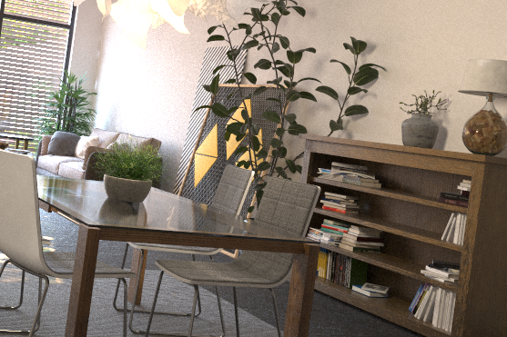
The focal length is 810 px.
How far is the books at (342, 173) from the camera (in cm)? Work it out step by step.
Edges: (318, 173), (365, 172)
Real size: about 36.5 cm
Size in the image = sqrt((365 - 318)^2 + (173 - 172)^2) = 47 px
Distance from the camera = focal length * real size / size in the image = 810 * 36.5 / 47 = 629.0 cm
